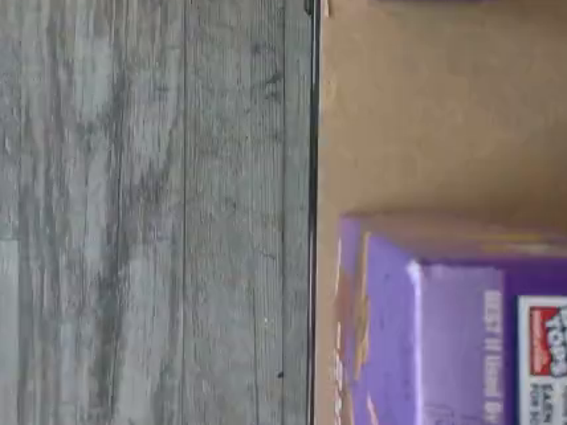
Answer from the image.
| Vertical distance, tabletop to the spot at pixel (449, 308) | 0.20 meters |
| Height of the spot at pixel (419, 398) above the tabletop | 0.20 meters |
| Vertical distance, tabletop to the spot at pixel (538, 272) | 0.20 meters |
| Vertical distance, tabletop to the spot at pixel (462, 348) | 0.20 meters |
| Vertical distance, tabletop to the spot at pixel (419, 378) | 0.20 meters |
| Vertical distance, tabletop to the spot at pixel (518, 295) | 0.20 meters |
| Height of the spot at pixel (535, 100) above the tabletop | 0.00 meters |
